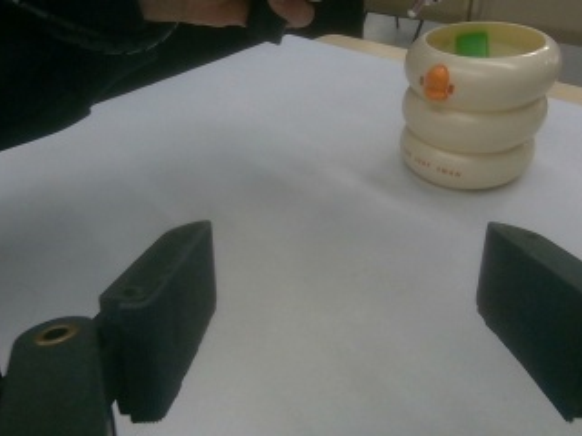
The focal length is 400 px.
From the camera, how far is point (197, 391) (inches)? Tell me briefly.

From the viewpoint of this photo, point (197, 391) is 8.0 in away.

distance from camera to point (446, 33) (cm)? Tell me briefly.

Point (446, 33) sits 29.5 cm from the camera.

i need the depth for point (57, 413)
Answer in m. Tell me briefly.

The depth of point (57, 413) is 0.049 m.

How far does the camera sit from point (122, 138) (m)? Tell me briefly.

In this image, the depth of point (122, 138) is roughly 0.427 m.

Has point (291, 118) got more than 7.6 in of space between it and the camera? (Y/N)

Y

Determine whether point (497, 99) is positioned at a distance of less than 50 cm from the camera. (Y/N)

Y

